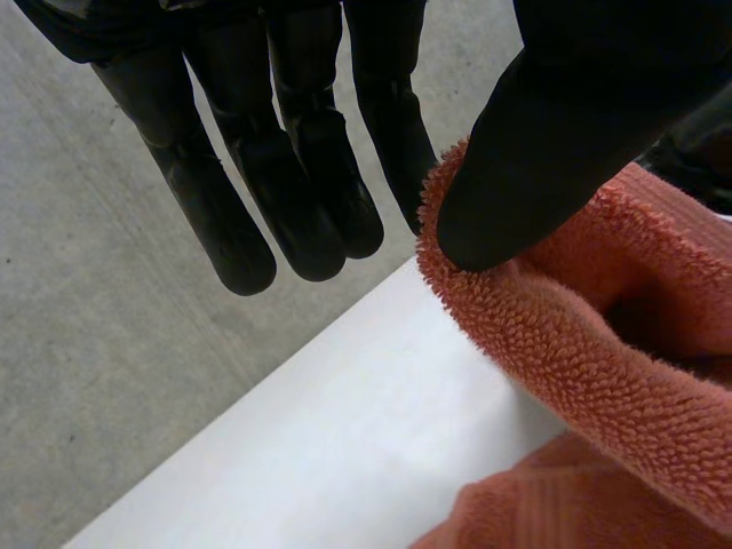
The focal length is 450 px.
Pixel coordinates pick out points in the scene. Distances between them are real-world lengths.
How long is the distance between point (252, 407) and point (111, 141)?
40.0 cm

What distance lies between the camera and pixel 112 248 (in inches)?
23.06

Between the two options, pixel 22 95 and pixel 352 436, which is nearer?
pixel 352 436

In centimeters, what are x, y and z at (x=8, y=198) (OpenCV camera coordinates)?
(-43.0, -9.6, 53.3)

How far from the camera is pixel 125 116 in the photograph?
599 mm

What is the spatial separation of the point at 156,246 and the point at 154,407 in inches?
8.61

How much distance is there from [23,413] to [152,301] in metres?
0.192

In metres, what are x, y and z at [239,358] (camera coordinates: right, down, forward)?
(-0.188, 0.118, 0.662)

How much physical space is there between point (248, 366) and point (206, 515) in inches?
10.63

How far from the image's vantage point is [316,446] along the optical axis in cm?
41.3

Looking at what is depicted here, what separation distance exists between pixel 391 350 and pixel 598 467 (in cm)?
29.9

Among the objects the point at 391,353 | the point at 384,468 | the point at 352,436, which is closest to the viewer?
the point at 384,468

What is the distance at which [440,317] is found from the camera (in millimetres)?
512

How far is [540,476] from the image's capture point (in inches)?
9.19

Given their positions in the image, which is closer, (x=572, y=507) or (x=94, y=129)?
(x=572, y=507)

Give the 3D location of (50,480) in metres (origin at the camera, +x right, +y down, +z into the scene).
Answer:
(-0.385, 0.247, 0.542)

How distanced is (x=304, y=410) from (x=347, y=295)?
0.285 metres

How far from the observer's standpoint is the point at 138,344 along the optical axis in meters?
0.596

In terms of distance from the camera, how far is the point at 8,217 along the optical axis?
53.3 cm

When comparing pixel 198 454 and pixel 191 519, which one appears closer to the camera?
pixel 191 519

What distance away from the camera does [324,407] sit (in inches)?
18.59

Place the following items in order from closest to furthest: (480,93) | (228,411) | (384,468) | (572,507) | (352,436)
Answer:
1. (572,507)
2. (384,468)
3. (352,436)
4. (228,411)
5. (480,93)

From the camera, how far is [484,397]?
342 millimetres
